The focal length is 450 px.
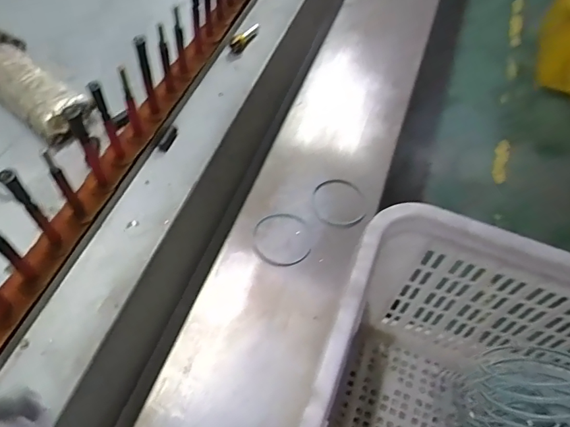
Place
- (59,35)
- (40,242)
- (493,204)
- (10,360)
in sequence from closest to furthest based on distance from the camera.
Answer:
(10,360), (40,242), (59,35), (493,204)

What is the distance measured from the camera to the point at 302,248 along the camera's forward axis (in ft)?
2.670

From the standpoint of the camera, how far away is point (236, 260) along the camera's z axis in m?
0.802

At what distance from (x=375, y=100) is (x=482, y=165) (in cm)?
62.2

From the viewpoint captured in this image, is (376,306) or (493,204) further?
(493,204)

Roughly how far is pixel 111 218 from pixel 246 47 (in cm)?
41.5

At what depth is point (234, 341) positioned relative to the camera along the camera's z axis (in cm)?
71.8

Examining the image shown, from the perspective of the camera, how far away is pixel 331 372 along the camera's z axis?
1.843ft

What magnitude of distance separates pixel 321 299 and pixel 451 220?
0.245 m

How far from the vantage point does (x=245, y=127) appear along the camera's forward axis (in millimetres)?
820

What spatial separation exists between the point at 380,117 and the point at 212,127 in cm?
39.6

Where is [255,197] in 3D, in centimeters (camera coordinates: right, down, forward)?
(-5.8, -3.1, 86.4)

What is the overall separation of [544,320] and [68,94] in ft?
2.793

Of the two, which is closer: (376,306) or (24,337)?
(24,337)

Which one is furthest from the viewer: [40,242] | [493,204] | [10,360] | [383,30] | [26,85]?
[493,204]

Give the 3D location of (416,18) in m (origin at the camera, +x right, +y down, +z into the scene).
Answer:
(0.295, -0.440, 1.010)

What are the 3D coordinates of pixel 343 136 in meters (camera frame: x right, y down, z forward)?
(0.121, -0.160, 0.930)

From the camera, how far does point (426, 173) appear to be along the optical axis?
154.0 cm

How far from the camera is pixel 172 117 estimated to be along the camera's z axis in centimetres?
71.7

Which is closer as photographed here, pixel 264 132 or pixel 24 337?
pixel 24 337

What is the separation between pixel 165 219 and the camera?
62.5 centimetres

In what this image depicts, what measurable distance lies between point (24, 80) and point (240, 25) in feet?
1.284

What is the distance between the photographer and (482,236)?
68.0 centimetres
